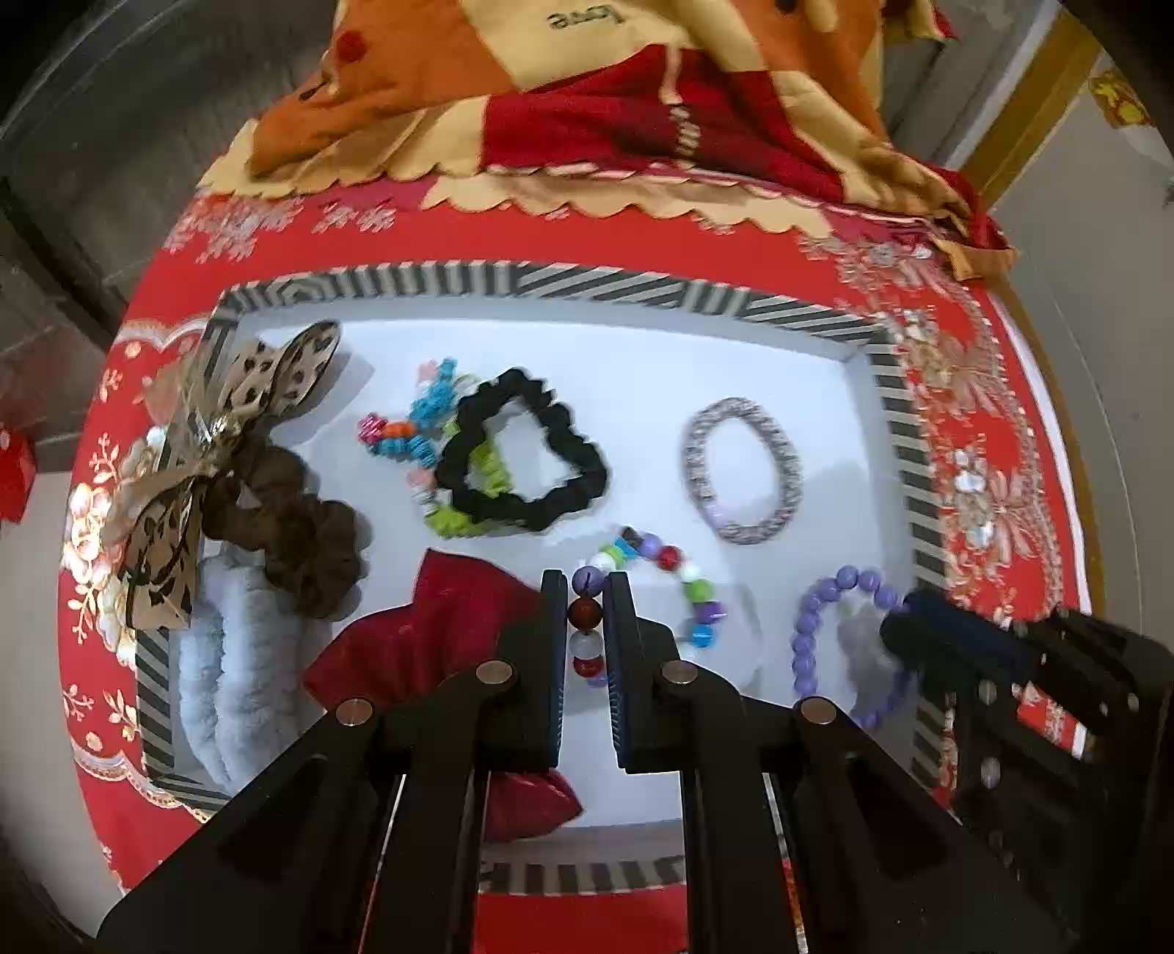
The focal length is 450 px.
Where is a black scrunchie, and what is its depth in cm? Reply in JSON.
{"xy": [507, 508], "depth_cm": 15.6}
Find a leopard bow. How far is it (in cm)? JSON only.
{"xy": [266, 382], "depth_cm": 14.7}
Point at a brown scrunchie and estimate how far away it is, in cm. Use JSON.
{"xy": [303, 534], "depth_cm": 13.9}
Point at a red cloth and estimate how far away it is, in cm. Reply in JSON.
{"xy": [397, 654], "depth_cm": 12.9}
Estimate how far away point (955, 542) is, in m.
0.192
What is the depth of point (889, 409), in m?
0.183
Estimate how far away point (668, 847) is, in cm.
12.7
